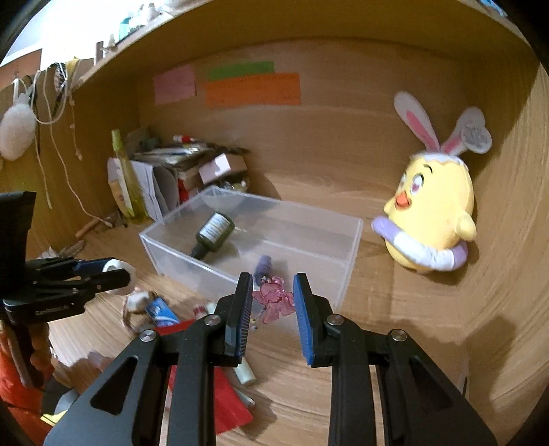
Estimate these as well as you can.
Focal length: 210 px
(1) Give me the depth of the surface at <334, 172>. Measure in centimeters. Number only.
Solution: 38.0
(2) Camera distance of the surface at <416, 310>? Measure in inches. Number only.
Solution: 8.5
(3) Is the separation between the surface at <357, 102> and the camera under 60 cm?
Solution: Yes
